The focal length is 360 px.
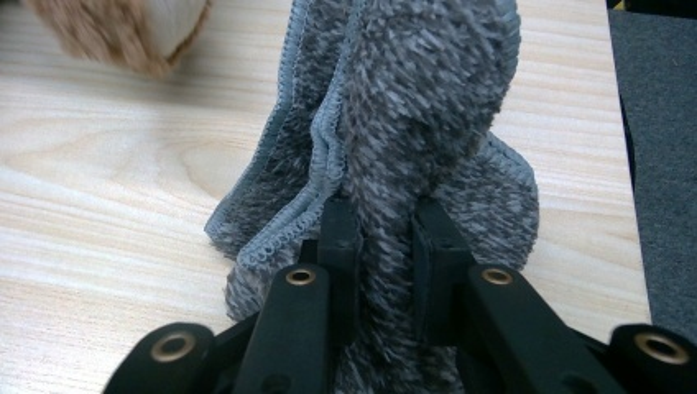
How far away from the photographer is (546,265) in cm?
15.2

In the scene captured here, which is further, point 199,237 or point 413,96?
point 199,237

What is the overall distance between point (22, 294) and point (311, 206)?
142 millimetres

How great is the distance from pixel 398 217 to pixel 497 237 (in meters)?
0.032

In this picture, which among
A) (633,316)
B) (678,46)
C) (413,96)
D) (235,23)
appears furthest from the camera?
(678,46)

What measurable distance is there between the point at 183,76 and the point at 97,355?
0.459 ft

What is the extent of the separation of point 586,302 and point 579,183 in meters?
0.055

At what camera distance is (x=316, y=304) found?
6.3 centimetres

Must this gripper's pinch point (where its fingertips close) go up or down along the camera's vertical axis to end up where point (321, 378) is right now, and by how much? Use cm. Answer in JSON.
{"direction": "down", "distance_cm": 1.8}

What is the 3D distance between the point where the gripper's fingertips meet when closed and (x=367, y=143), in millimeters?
35

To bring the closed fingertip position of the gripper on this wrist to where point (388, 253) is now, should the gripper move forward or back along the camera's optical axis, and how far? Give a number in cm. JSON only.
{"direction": "back", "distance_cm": 2.6}

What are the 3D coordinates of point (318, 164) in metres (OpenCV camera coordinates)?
(-0.008, -0.009, 0.099)

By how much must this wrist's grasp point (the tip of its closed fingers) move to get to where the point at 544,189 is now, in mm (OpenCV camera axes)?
(83, -10, 53)

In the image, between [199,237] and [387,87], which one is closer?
[387,87]

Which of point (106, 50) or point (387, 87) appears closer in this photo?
point (387, 87)

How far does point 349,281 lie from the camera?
75mm

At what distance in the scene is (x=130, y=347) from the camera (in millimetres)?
143

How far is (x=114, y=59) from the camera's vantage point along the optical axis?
6.35 inches

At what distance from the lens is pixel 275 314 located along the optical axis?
6.0 cm

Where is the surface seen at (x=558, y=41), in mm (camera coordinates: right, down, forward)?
(118, -87, 199)

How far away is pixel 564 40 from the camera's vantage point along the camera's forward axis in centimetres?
20.0

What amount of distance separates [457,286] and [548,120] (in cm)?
14.3

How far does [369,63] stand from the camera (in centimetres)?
8.0

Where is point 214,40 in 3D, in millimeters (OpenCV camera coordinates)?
(-76, -90, 204)

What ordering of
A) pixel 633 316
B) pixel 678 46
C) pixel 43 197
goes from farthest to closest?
1. pixel 678 46
2. pixel 43 197
3. pixel 633 316

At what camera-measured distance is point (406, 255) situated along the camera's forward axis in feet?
0.285

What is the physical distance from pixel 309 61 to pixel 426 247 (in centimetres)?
6.7
